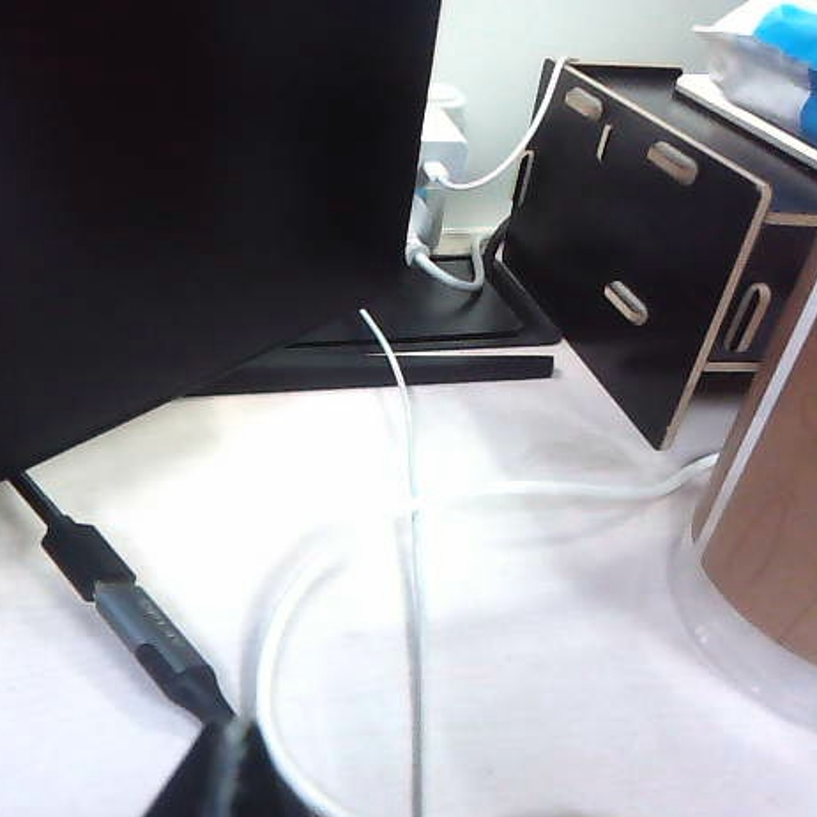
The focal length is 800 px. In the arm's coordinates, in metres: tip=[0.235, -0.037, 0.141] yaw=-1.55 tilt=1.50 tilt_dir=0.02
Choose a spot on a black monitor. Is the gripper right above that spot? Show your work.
Black monitor: pixel (52, 211)
Spot straight below the gripper: below the image
Error right in the image ≈ -0.063 m
Error up in the image ≈ 0.149 m
Image right, in the arm's axes = (cos(yaw), sin(yaw)) = (cos(-1.55), sin(-1.55)) = (0.021, -1.000)
Image up, in the arm's axes = (-sin(yaw), cos(yaw)) = (1.000, 0.021)
Move = error right × image right + error up × image up = -0.063 × (0.021, -1.000) + 0.149 × (1.000, 0.021) = (0.148, 0.066) m
Goal = tip + move = (0.235, -0.037) + (0.148, 0.066) = (0.383, 0.029) m
Length of the move = √(0.148² + 0.066²) = 0.162 m
Lined up (within 0.02 m)? 0.162 ≥ 0.02, so no
